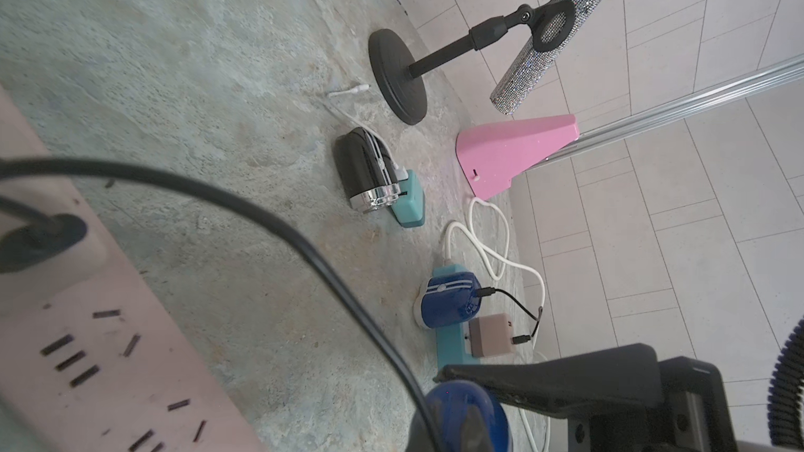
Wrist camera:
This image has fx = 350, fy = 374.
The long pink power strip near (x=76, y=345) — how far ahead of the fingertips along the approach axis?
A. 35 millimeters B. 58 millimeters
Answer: A
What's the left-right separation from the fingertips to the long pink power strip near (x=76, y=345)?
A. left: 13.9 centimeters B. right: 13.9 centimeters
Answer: A
